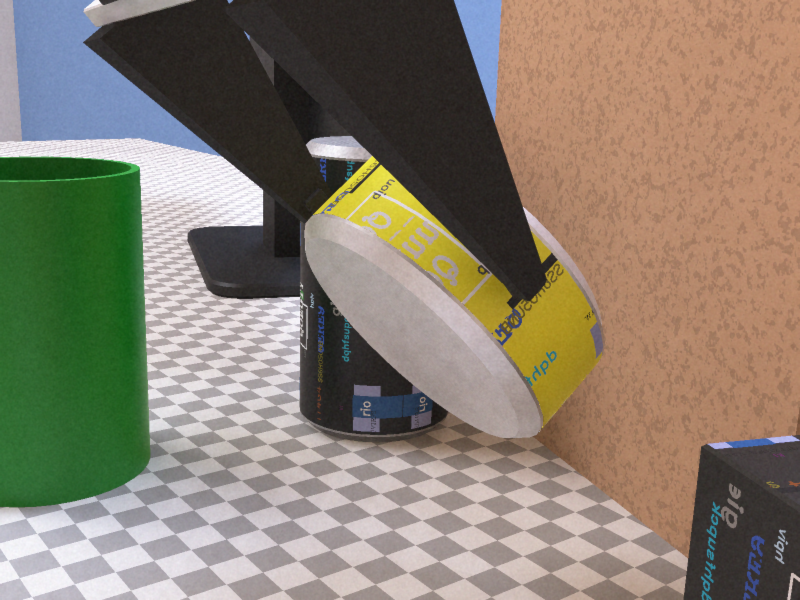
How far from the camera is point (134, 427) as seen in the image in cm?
35.7

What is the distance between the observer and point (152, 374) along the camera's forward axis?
475 millimetres

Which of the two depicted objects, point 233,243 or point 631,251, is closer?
point 631,251

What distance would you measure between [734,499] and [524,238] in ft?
0.227

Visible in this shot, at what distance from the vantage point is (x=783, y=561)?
178mm

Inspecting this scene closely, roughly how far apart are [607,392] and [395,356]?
0.347 ft

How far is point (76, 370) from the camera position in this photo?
33.0 cm

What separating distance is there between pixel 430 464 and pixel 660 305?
0.115 metres

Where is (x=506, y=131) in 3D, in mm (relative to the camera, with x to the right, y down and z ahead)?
(47, -74, 419)

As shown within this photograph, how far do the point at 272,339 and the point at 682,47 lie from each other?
305 millimetres

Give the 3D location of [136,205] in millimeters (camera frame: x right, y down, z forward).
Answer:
(-95, -34, 345)

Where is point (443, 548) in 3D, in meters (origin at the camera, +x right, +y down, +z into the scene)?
(0.014, 0.082, 0.316)

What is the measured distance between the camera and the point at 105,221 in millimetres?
328

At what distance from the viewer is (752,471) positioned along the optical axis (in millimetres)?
188

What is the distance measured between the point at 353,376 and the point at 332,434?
3.0 centimetres

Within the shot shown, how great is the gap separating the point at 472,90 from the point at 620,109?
0.527 ft

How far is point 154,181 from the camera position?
1.165 meters

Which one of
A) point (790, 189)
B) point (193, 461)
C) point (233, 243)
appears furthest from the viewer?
point (233, 243)

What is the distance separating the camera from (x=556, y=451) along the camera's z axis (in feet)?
1.290

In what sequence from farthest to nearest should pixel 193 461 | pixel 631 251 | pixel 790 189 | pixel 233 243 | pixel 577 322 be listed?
pixel 233 243 > pixel 193 461 > pixel 631 251 > pixel 790 189 > pixel 577 322

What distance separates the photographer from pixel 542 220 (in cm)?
39.3

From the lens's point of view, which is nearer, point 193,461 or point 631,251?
point 631,251

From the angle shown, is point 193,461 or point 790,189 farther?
point 193,461
